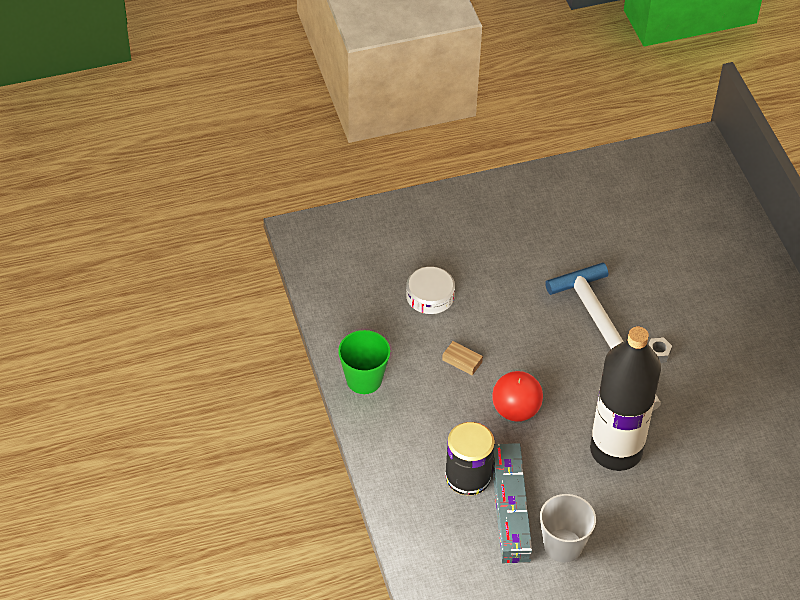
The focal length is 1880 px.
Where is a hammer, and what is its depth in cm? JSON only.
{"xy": [590, 301], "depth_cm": 326.7}
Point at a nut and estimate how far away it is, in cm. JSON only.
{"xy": [663, 346], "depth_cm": 322.6}
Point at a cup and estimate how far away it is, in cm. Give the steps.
Position in the image: (566, 526)
Edges: (568, 494), (568, 561)
Size in pixels = 561 - 494 = 67 px
Physical size ~ 10.5 cm
Distance = focal length * physical size / size in pixels = 1880 * 10.5 / 67 = 294.6 cm
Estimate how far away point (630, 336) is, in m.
2.86
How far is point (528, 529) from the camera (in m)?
2.96
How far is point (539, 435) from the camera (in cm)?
312.0
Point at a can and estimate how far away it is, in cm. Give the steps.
Position in the image: (469, 458)
Edges: (467, 494), (472, 422)
Size in pixels = sqrt((472 - 467)**2 + (494 - 422)**2) = 72 px
Physical size ~ 12.2 cm
Distance = focal length * physical size / size in pixels = 1880 * 12.2 / 72 = 318.6 cm
